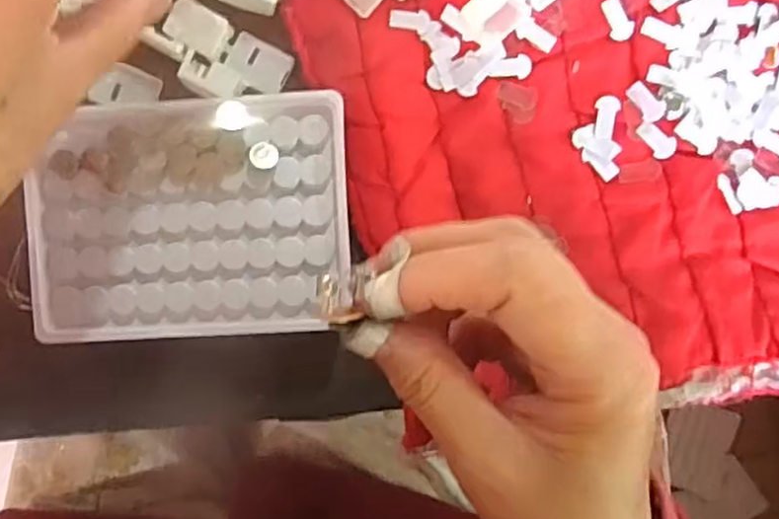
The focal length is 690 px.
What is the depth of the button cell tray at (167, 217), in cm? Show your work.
Edge pixels: (25, 217), (349, 219)
True size: about 13.1 cm
Size in the image = sqrt((349 - 25)^2 + (219 - 217)^2) = 324 px
Depth = focal length * true size / size in the image = 690 * 13.1 / 324 = 27.9 cm
